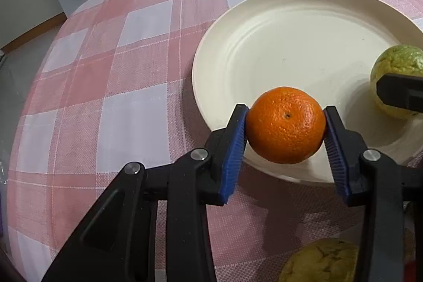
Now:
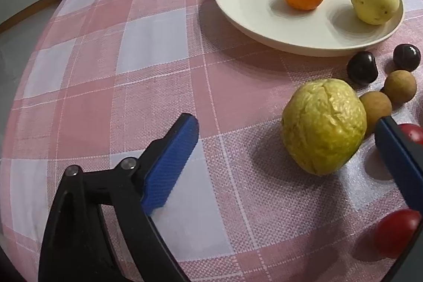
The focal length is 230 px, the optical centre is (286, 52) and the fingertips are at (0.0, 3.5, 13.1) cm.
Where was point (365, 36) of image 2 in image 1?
[388, 139]
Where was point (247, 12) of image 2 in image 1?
[240, 98]
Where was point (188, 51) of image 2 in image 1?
[170, 156]
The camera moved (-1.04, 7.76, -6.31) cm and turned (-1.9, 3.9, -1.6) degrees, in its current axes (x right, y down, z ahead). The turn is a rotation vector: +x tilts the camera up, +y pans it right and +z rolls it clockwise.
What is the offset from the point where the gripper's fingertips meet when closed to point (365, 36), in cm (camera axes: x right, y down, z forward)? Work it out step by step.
Same point in image 1: (388, 139)
Lens distortion: too large to triangulate
Depth by eye ≈ 24.2 cm
Right of the camera ≈ 8.7 cm
Down from the camera ≈ -1.8 cm
From the fingertips = (right, down, depth) - fingertips = (8.7, -1.8, 24.2) - (0.0, 3.5, 13.1) = (8.7, -5.3, 11.1) cm
Between the fingers? no
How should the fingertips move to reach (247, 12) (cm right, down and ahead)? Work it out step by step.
Same point in image 1: (240, 98)
Lens distortion: small
Corrected for the turn = (240, 98) rotated by (1.9, -3.9, 1.6) degrees = (223, 89)
Disparity in y = 89 - 12 = 77 px
Pixels from centre = 89 - 52 = 37 px
Depth = (focal length × move down - pixels from centre × move ahead) / disparity = (230 × 7.76 - 37 × (-6.31)) / 77 = (1784.8 - (-233.47)) / 77 = 2018.27 / 77 = 26.2 cm
Right of the camera ≈ -4.5 cm
Down from the camera ≈ -4.7 cm
From the fingertips = (right, down, depth) - fingertips = (-4.5, -4.7, 26.2) - (0.0, 3.5, 13.1) = (-4.5, -8.2, 13.1) cm
Between the fingers? no
